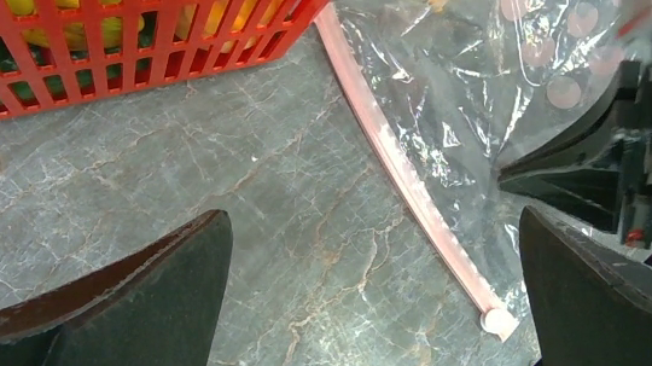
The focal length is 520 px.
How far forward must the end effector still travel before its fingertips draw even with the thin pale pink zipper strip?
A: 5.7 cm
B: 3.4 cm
A
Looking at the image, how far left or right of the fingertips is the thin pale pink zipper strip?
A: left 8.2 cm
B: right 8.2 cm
B
